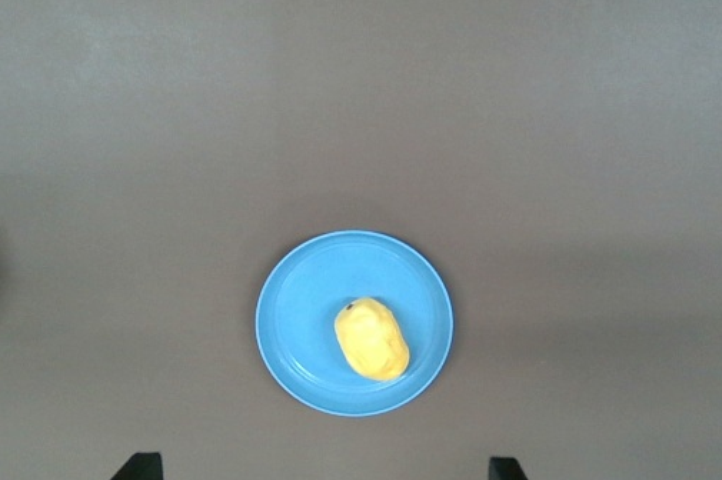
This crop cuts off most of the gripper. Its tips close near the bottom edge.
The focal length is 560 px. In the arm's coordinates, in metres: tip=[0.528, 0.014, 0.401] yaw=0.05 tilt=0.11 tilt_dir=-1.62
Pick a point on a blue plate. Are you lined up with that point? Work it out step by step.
Blue plate: pixel (336, 269)
Spot straight below the gripper: (355, 239)
Gap right in the picture ~ -0.020 m
Gap up in the picture ~ -0.031 m
Picture right, in the arm's axes = (cos(yaw), sin(yaw)) = (cos(0.05), sin(0.05)) = (0.999, 0.050)
Picture up, in the arm's axes = (-sin(yaw), cos(yaw)) = (-0.050, 0.999)
Move = gap right * picture right + gap up * picture up = -0.020 * (0.999, 0.050) + (-0.031) * (-0.050, 0.999) = (-0.018, -0.032) m
Goal = tip + move = (0.528, 0.014) + (-0.018, -0.032) = (0.510, -0.018) m
Length of the move = sqrt((-0.018)**2 + (-0.032)**2) = 0.037 m
Lined up (within 0.02 m)? 0.037 >= 0.02, so no
